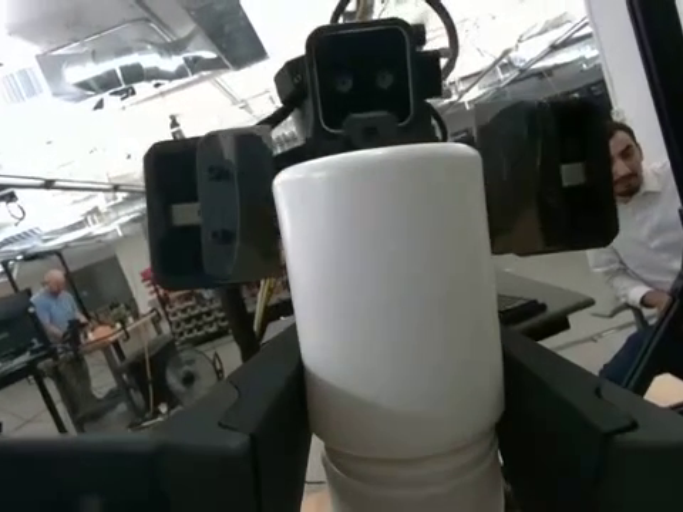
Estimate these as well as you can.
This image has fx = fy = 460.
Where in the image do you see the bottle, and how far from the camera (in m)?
(382, 286), 0.08 metres

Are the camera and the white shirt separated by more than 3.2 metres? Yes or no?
no

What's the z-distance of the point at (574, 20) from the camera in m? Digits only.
3.77

